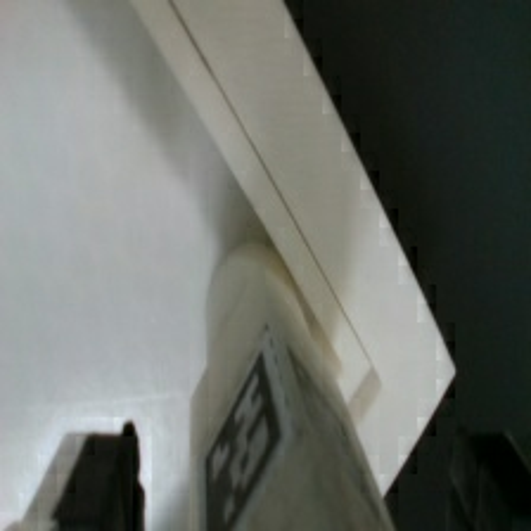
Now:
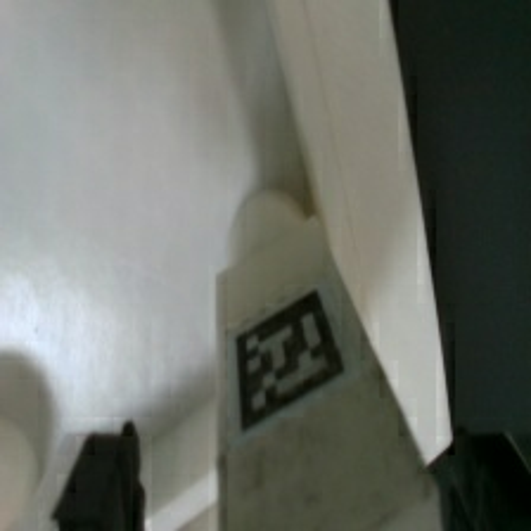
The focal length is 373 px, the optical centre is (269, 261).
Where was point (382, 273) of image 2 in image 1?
[347, 268]
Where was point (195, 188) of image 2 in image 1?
[166, 291]
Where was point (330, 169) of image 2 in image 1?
[275, 208]
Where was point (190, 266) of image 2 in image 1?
[177, 363]
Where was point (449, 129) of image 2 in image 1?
[392, 82]
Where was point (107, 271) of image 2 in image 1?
[104, 414]
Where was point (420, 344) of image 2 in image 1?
[400, 308]
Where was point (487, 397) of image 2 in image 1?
[489, 301]
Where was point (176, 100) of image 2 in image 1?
[131, 226]
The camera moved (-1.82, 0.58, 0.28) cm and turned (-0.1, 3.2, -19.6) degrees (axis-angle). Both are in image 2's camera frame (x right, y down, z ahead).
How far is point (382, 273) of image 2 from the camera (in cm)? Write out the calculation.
Match in image 1: (347, 268)
Lens distortion: small
Without the rotation = (347, 268) rotated by (0.1, -3.2, 19.6) degrees = (319, 289)
Parallax in x = 319 - 382 = -63 px
Pixels from centre = 319 - 269 = 50 px
Depth = (focal length · move right - pixels from centre · move ahead) / parallax = (373 · (-1.82) - 50 · 0.28) / (-63) = (-678.86 - 14) / (-63) = -692.86 / (-63) = 11.0 cm
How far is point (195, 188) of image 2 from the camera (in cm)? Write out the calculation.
Match in image 1: (166, 291)
Lens distortion: small, but non-square pixels can throw off triangulation
Depth by eye ≈ 12.5 cm
